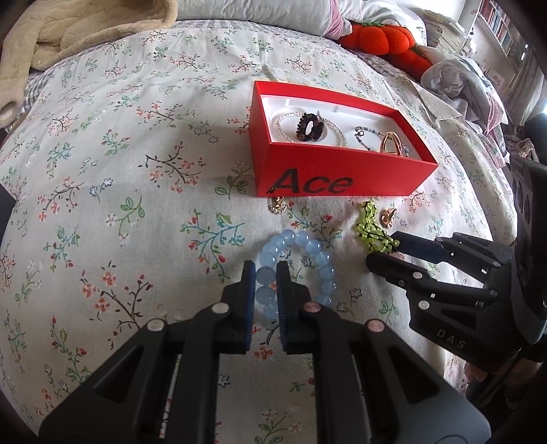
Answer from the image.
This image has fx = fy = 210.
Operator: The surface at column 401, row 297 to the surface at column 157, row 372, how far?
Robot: ~17.4 cm.
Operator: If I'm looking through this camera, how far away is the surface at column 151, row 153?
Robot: ~16.3 cm.
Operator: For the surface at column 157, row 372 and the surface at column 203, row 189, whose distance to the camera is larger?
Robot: The surface at column 203, row 189.
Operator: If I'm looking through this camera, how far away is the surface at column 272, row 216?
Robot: ~16.5 cm.
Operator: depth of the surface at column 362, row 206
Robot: ~17.3 cm.
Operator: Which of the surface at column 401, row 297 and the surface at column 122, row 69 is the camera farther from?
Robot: The surface at column 122, row 69.
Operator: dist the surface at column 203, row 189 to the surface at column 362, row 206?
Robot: ~13.7 cm.
